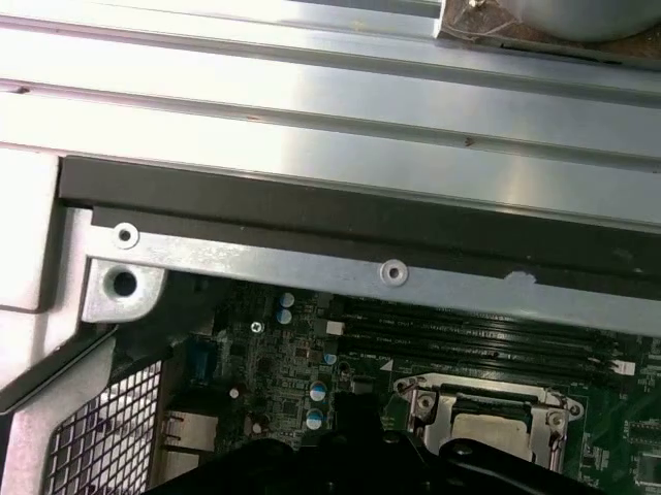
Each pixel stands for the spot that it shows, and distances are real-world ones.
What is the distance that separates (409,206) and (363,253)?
12mm

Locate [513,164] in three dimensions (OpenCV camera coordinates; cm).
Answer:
(11.4, -5.4, 24.9)

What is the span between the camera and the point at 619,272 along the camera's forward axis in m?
0.073

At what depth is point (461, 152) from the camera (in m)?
0.250

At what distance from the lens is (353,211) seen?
7.4cm

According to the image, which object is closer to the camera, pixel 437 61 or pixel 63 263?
pixel 63 263

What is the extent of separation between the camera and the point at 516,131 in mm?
249

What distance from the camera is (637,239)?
0.240 feet

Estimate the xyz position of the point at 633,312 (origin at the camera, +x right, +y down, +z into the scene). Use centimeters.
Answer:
(5.5, 1.1, 7.3)

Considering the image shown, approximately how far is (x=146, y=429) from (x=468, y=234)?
169 mm

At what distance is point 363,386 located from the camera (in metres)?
0.215

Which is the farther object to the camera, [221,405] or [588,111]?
[588,111]

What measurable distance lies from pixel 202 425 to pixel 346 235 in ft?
0.521

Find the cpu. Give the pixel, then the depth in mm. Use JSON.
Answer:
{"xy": [494, 425], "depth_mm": 211}

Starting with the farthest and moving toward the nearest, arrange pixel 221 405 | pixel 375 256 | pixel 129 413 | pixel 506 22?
pixel 506 22, pixel 221 405, pixel 129 413, pixel 375 256

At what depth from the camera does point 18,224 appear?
75mm

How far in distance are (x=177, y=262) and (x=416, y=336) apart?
0.554 feet

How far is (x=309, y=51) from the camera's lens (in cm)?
25.2
